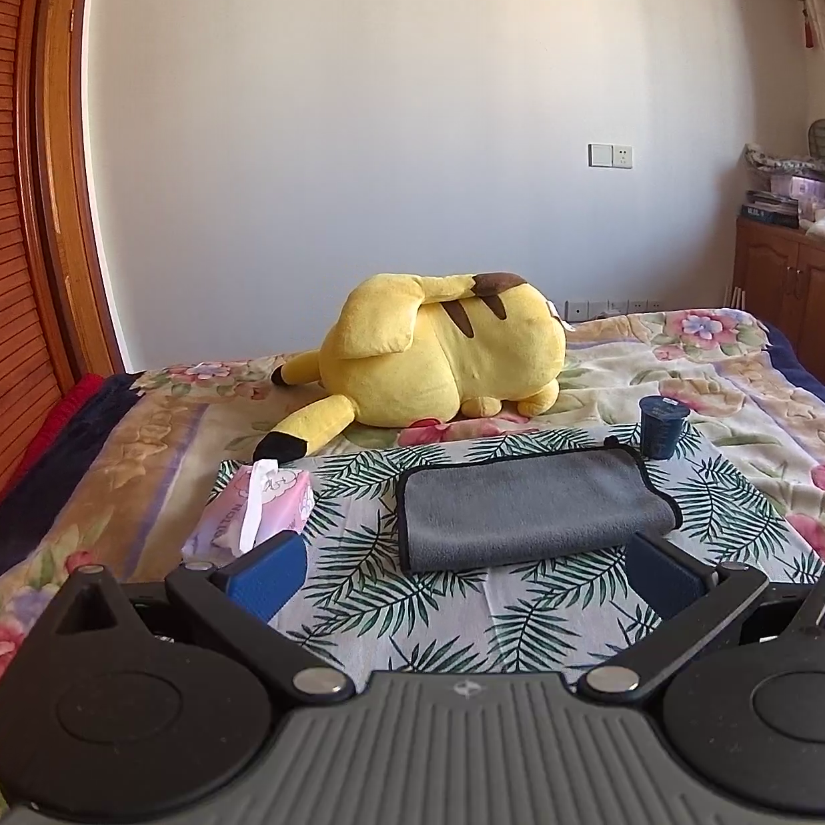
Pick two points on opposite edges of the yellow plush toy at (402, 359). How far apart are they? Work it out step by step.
Real span ≈ 22.6 cm
Edges: (386, 274), (414, 421)
Span in the image = √((414 - 386)² + (421 - 274)²) = 150 px
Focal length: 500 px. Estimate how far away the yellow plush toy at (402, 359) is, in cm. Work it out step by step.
Depth = focal length · real span / span in the image = 500 · 22.6 / 150 = 75.3 cm
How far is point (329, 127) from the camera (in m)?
1.396
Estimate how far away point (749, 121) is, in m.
1.493
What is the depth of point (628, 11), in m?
1.271
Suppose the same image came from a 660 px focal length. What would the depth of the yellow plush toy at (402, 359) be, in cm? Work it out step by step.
Depth = focal length · real span / span in the image = 660 · 22.6 / 150 = 99.4 cm
